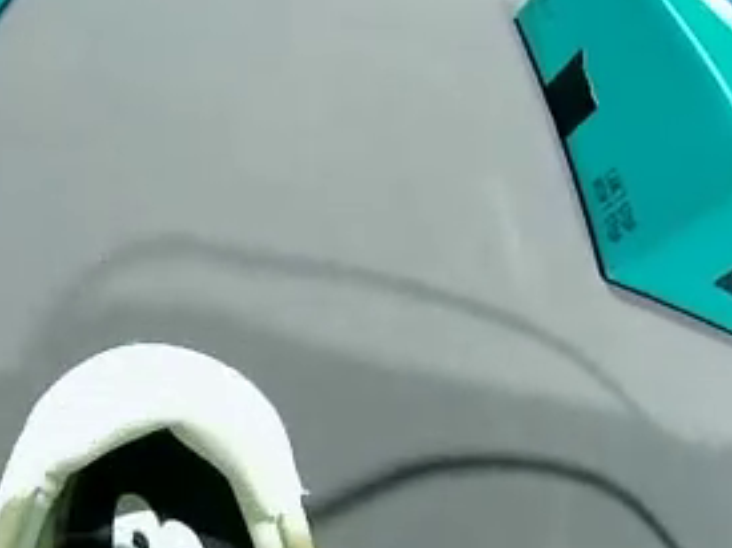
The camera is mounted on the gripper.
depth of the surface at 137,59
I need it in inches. 11 in.
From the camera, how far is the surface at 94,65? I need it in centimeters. 26 cm.
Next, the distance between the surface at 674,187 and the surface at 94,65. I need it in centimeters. 34 cm.
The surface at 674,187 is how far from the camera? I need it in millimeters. 309 mm.
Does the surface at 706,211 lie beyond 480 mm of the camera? No.
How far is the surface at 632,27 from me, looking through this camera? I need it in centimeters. 35 cm.
